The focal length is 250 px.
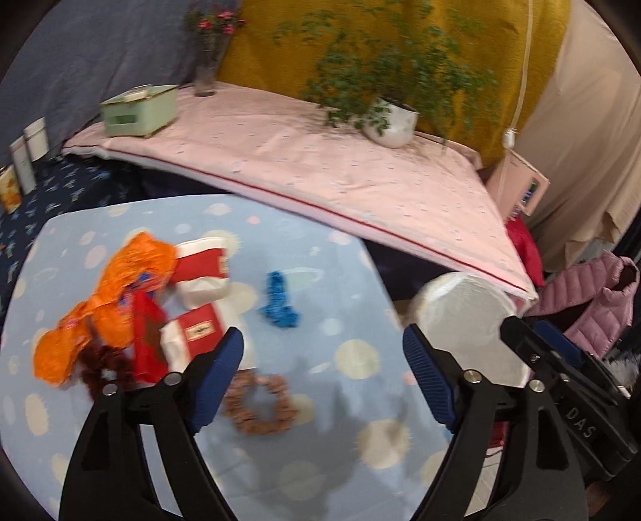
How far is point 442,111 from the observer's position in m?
0.490

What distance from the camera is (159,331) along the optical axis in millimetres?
209

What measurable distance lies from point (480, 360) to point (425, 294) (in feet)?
0.801

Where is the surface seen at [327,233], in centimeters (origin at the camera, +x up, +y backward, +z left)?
(4.3, -40.2, -0.9)

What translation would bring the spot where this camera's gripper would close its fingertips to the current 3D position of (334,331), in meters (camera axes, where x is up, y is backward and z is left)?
(-0.051, -0.158, -0.016)

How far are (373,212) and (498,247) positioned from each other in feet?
1.074

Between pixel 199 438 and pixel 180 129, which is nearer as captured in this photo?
pixel 199 438

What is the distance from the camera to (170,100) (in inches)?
17.36

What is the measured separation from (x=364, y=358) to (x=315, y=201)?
0.829ft

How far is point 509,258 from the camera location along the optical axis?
44.0 centimetres

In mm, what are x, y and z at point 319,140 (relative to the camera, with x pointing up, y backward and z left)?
(307, -580, 5)

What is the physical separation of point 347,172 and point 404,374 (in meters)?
0.395

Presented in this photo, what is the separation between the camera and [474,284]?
0.390 metres

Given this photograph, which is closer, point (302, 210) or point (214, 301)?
point (214, 301)

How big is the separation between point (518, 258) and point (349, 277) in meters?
0.443

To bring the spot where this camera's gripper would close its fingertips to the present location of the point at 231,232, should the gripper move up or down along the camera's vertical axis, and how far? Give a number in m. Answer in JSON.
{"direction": "up", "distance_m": 0.077}

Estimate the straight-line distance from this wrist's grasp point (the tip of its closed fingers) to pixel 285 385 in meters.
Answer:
0.132

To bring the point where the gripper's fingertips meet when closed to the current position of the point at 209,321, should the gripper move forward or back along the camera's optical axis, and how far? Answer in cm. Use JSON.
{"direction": "forward", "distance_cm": 9.7}

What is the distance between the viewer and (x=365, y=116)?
60.8 cm

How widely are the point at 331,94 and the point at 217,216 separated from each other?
0.493 metres

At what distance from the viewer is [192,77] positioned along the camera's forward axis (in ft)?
2.616

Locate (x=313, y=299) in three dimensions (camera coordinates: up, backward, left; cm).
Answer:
(-5.0, -31.2, 1.0)

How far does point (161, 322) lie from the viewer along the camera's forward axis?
221 millimetres

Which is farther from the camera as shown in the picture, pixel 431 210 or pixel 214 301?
pixel 431 210

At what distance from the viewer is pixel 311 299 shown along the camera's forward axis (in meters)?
0.312

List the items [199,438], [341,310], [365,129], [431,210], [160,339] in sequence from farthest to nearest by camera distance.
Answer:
[365,129], [431,210], [341,310], [160,339], [199,438]

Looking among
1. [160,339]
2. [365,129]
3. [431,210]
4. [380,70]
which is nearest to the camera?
[160,339]
